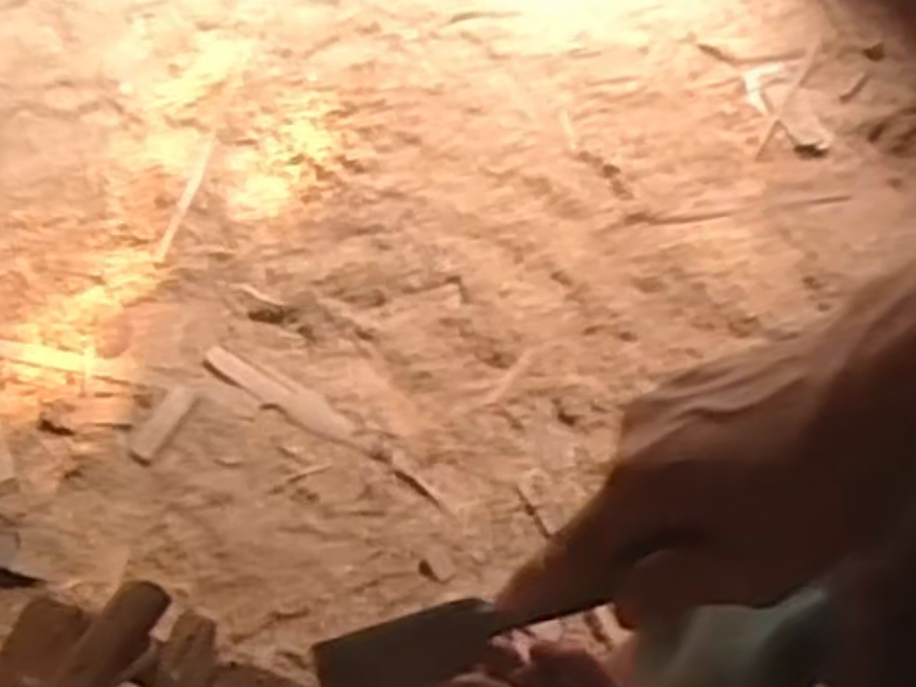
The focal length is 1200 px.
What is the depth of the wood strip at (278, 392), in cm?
144.5
